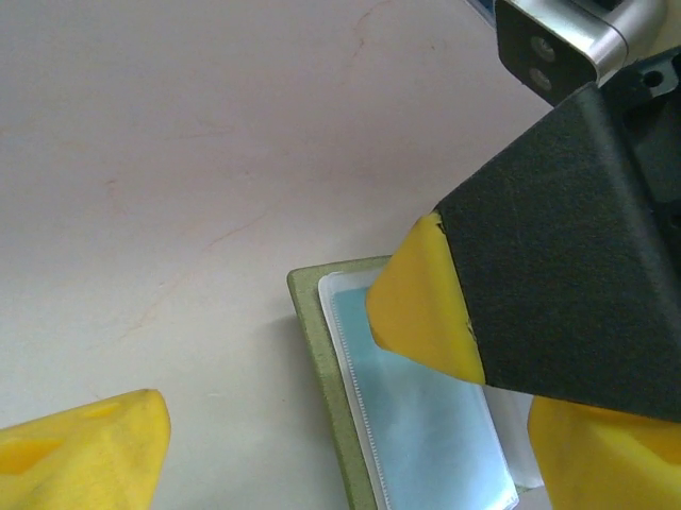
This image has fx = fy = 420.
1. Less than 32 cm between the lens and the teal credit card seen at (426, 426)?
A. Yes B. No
A.
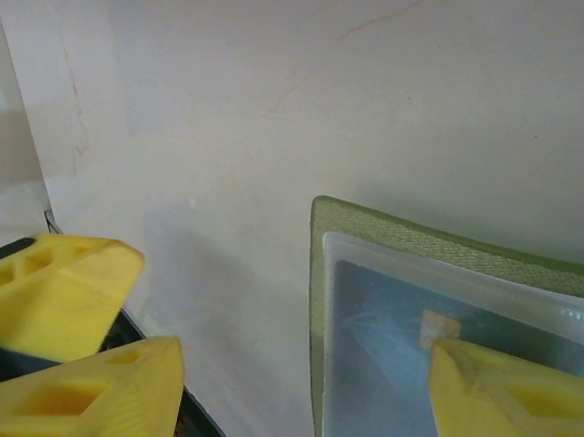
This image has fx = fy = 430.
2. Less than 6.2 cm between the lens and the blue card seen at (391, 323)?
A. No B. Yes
A.
